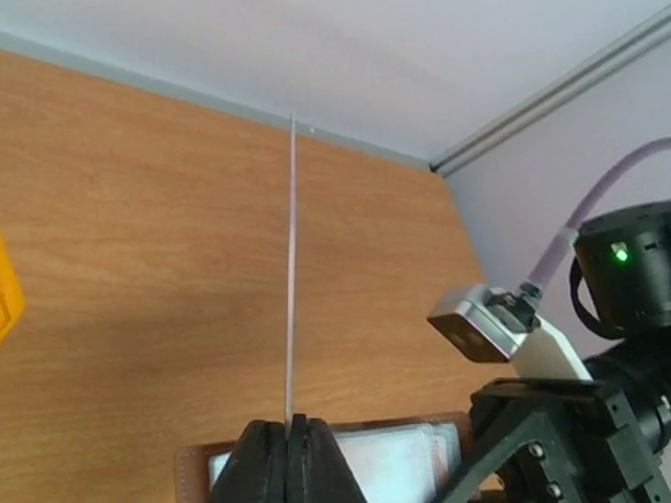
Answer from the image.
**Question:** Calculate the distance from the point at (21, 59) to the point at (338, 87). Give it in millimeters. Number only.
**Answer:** 358

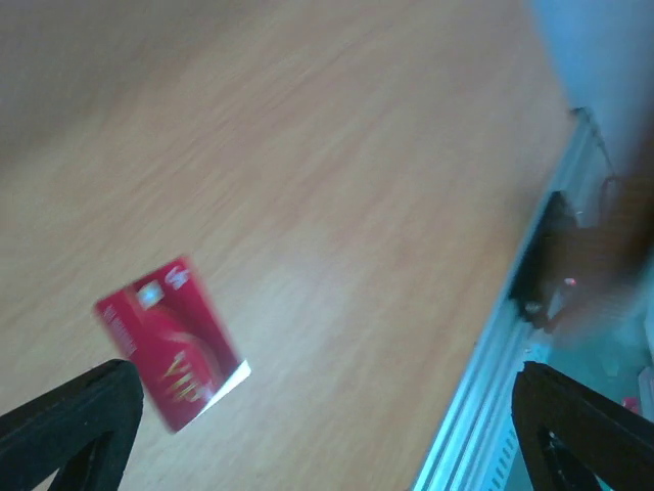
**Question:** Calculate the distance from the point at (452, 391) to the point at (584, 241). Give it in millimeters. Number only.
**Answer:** 241

